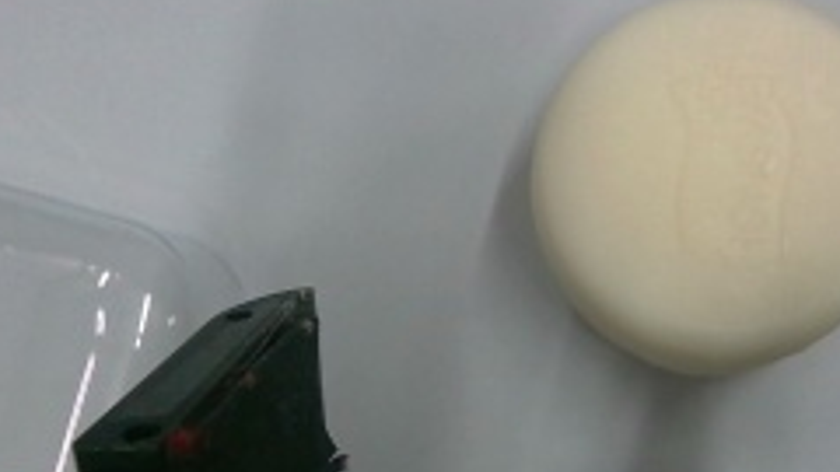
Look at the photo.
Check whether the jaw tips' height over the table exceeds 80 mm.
no
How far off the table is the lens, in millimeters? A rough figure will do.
The lens's height over the table is 161 mm.
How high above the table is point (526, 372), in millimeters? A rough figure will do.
Measured up from the table, point (526, 372) is at 0 mm.
